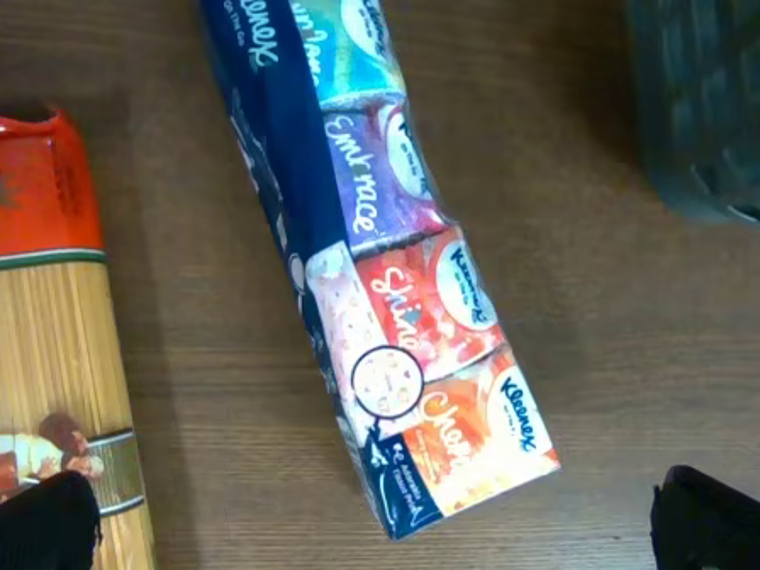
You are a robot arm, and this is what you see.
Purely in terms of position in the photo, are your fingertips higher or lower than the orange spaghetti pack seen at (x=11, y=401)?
Lower

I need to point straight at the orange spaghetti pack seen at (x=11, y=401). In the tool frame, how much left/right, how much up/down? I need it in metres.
Left by 0.146 metres, down by 0.055 metres

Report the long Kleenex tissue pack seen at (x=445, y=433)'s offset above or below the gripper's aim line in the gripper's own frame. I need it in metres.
Down by 0.061 metres

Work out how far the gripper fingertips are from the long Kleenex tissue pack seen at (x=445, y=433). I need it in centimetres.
Approx. 11.4 centimetres

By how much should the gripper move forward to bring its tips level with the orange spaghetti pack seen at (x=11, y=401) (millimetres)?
Approx. 104 millimetres

